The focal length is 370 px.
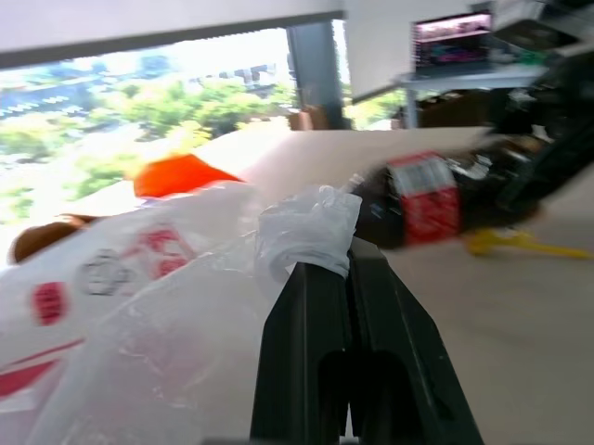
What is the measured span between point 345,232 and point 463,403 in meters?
0.04

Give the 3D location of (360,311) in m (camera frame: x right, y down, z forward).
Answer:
(0.012, 0.016, 0.067)

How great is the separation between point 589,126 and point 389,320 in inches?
7.13

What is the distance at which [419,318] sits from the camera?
0.217 feet

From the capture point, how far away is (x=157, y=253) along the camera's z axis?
227mm

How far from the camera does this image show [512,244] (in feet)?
0.90

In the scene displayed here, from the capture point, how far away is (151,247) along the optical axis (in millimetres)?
230

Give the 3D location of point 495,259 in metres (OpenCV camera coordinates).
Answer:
(0.146, 0.026, 0.267)

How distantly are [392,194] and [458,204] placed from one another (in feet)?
0.12

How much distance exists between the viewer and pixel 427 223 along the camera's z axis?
0.20 metres

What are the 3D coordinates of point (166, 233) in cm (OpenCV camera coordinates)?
(-8.4, 0.6, 23.5)

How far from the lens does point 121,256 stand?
0.23 metres

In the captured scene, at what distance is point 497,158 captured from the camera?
20.4 cm

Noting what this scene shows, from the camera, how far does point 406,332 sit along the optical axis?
0.06 meters

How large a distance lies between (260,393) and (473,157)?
19.7 centimetres

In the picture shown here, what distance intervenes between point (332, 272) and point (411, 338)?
2.1 cm

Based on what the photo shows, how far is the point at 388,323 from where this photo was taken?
2.51 inches
